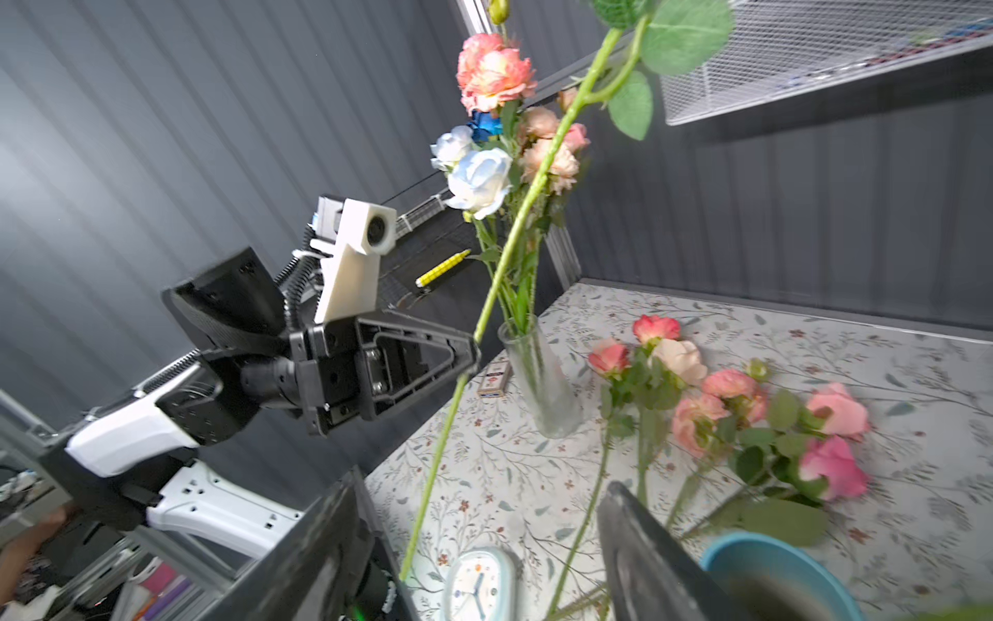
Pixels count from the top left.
Would turning the camera right swing it away from or toward the green leaf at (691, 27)?
A. toward B. away from
A
After giving the photo a quarter turn to the right, is the gripper above or below the green leaf?
A. below B. above
B
